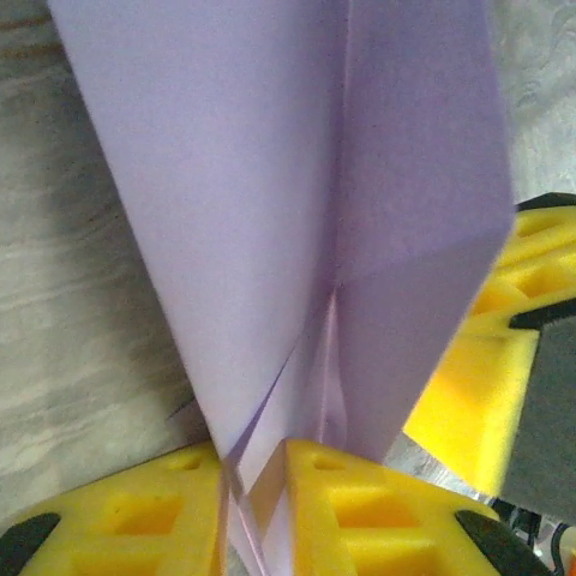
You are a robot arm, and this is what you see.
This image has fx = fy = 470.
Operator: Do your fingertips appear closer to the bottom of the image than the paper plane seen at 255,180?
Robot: yes
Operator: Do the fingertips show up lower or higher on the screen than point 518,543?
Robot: higher
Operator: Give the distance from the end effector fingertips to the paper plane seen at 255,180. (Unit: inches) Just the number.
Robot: 2.2
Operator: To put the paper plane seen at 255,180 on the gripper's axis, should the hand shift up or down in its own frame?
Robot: up
